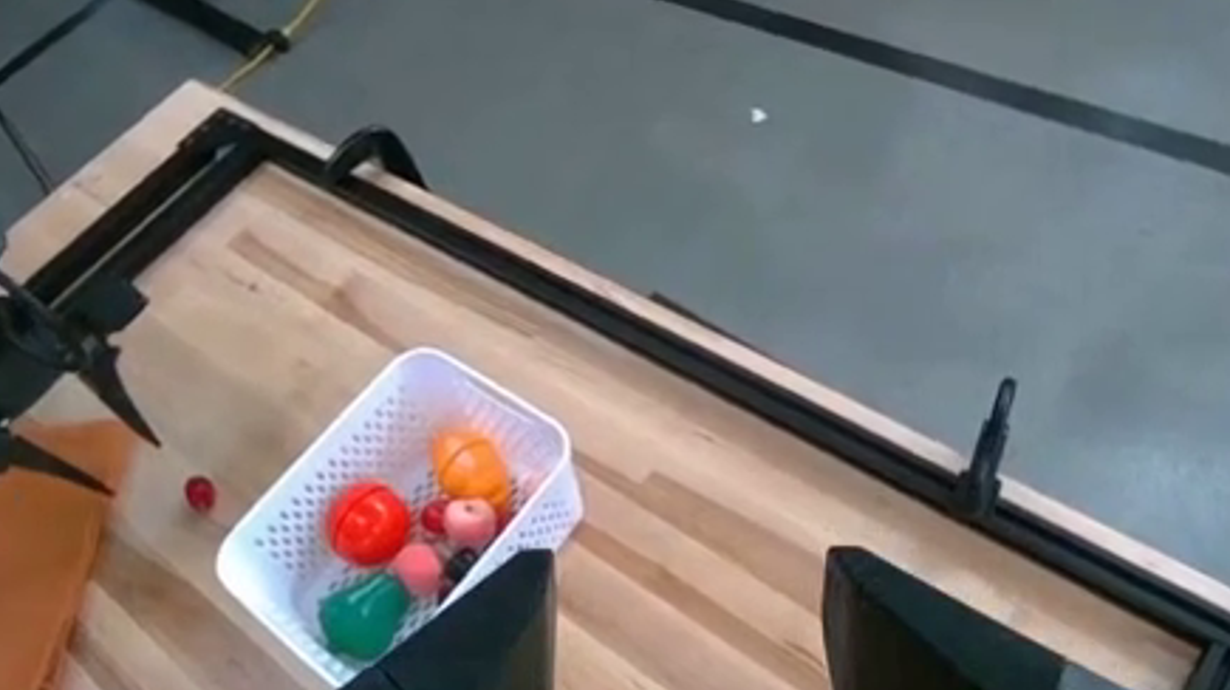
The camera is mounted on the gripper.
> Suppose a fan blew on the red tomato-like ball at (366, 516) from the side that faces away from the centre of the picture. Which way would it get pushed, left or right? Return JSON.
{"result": "right"}
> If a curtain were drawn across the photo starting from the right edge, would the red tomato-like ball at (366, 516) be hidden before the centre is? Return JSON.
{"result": "no"}
